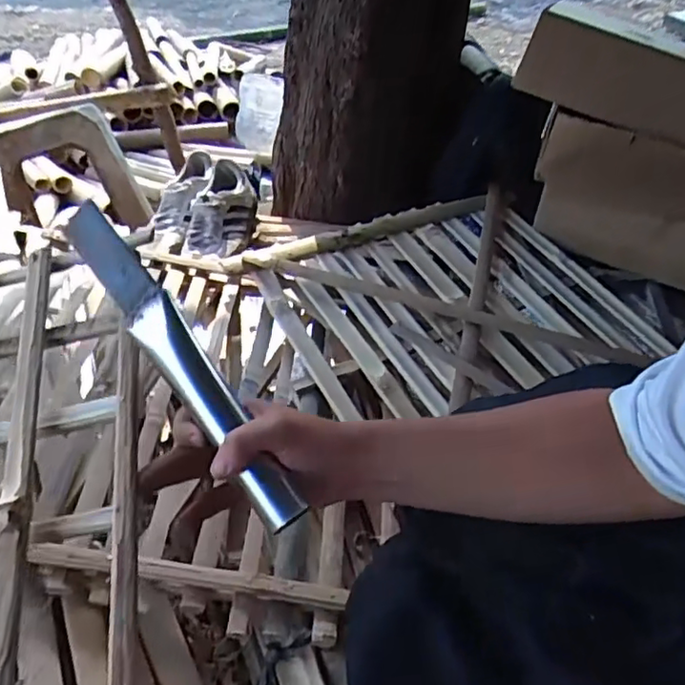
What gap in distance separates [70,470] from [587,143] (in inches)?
31.55

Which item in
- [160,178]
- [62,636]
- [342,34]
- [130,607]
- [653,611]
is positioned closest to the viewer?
[130,607]

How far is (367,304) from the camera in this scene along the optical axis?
2.754ft

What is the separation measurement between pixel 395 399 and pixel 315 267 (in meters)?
0.260

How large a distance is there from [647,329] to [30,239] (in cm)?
89.1

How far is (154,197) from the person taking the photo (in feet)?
8.724

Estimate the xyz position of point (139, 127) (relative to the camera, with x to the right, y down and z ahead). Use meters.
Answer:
(-0.858, -0.911, 2.656)

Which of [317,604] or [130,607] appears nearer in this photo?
[130,607]

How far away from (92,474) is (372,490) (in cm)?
32.0

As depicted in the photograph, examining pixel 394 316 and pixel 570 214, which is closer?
pixel 394 316

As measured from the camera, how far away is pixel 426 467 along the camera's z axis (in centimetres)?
42.8

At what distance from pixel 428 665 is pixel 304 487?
0.183m

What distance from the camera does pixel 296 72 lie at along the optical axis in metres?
1.014

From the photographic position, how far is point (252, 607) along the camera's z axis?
0.543m

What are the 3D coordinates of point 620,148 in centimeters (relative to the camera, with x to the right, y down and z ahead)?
(39.9, -27.9, 90.0)

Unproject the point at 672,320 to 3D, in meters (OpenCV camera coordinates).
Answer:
(0.505, -0.034, 0.961)

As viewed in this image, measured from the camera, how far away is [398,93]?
102.9 cm

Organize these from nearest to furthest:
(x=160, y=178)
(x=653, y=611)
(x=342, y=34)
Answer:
(x=653, y=611) → (x=342, y=34) → (x=160, y=178)

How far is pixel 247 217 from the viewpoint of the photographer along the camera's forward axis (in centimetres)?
107.1

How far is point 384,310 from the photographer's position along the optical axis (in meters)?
0.840

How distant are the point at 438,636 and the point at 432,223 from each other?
0.651 meters

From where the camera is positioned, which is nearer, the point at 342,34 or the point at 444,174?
the point at 342,34

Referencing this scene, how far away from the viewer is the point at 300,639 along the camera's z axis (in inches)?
21.51
